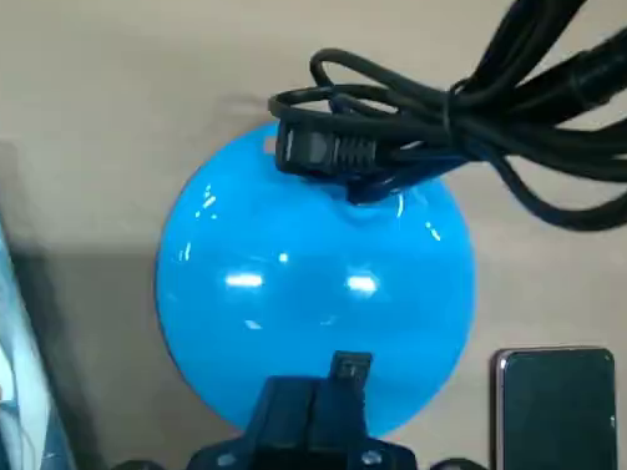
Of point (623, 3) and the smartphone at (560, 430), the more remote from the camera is point (623, 3).
